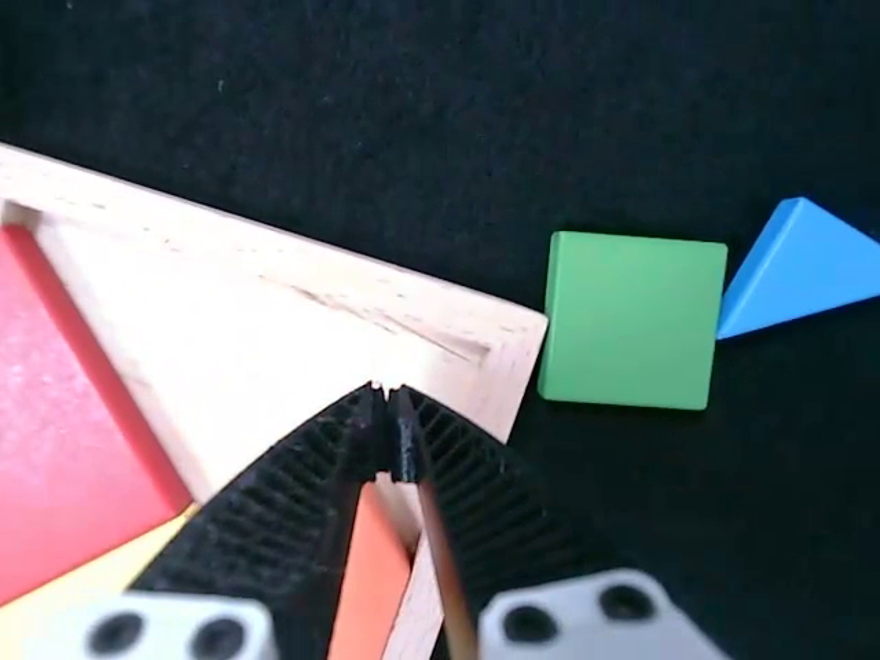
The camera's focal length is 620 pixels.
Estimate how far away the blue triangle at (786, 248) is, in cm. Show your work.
Physical span ≈ 2.4 cm
Edges: (775, 208), (805, 315)
Span in pixels = √((805 − 775)² + (315 − 208)²) = 111 px
Distance from the camera = focal length × physical span / span in pixels = 620 × 2.4 / 111 = 13.4 cm
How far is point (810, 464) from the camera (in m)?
0.146
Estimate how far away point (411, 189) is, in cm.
13.5
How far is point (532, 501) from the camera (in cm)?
9.8
